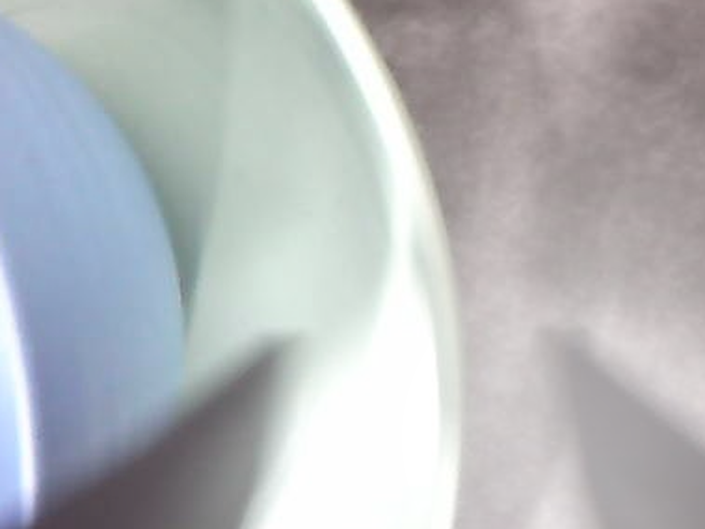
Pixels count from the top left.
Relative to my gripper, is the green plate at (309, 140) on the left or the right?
Left.
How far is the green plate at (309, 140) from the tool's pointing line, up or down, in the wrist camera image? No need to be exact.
Up: 2 centimetres.
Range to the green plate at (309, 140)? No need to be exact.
15 centimetres.
